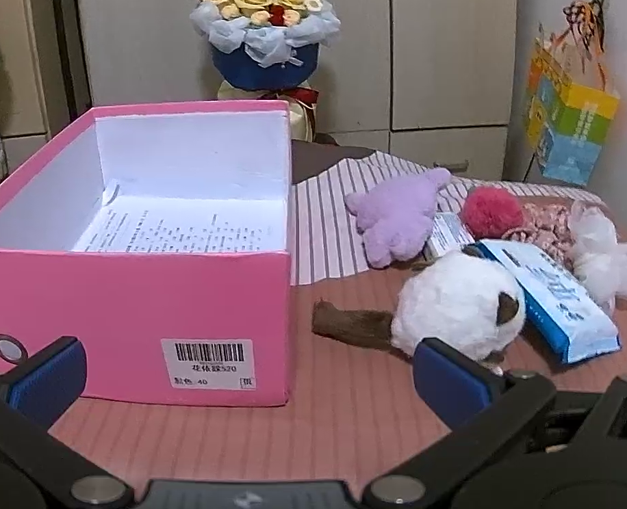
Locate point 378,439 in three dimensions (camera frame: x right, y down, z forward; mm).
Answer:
(38, 103, 270)

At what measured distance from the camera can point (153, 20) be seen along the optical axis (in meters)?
0.969

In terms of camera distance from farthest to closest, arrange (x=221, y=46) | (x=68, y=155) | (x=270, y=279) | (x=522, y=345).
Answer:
(x=221, y=46), (x=68, y=155), (x=522, y=345), (x=270, y=279)

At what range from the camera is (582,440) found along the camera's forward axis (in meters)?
0.073

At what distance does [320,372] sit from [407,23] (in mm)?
984

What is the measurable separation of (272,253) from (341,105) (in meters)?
0.979

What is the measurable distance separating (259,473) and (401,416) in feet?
0.291

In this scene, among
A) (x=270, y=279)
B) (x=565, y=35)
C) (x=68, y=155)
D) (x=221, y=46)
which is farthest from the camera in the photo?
(x=565, y=35)

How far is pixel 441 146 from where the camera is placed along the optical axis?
124.5 centimetres

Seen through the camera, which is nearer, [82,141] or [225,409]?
[225,409]

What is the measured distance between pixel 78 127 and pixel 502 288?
0.384 m

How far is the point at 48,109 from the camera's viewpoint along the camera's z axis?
112.6 cm

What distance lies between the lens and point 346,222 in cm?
48.5

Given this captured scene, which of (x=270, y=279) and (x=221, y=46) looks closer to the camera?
(x=270, y=279)

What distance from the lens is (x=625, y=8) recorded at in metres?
0.716

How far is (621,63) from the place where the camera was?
76.4cm

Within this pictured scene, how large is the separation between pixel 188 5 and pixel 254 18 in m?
0.288

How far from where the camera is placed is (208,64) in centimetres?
104.4

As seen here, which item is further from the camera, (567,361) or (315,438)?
(567,361)

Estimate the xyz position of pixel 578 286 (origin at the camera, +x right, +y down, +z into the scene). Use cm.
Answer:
(20.5, 2.7, 35.4)

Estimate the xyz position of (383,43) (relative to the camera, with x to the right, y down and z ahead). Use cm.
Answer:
(17.0, -47.4, 108.6)

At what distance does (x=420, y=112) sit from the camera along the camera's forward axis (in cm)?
118.9

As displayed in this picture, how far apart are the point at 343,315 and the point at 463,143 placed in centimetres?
103.0
